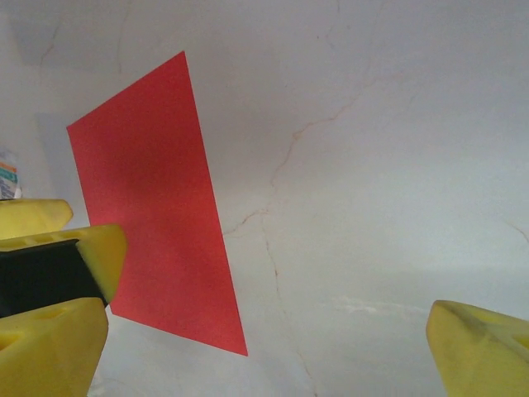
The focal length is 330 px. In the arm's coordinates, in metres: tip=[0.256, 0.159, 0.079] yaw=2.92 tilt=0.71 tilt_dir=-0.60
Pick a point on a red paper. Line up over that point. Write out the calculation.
Red paper: pixel (138, 146)
Going straight down, the gripper lands at: (361, 248)
Error right in the image ≈ -0.177 m
Error up in the image ≈ 0.038 m
Image right, in the arm's axes = (cos(yaw), sin(yaw)) = (cos(2.92), sin(2.92)) = (-0.976, 0.220)
Image up, in the arm's axes = (-sin(yaw), cos(yaw)) = (-0.220, -0.976)
Move = error right × image right + error up × image up = -0.177 × (-0.976, 0.220) + 0.038 × (-0.220, -0.976) = (0.164, -0.076) m
New position = tip + move = (0.256, 0.159) + (0.164, -0.076) = (0.420, 0.083) m
Distance to move = √(0.164² + (-0.076)²) = 0.181 m
Lined up before the move (within 0.02 m)? 0.181 ≥ 0.02, so no
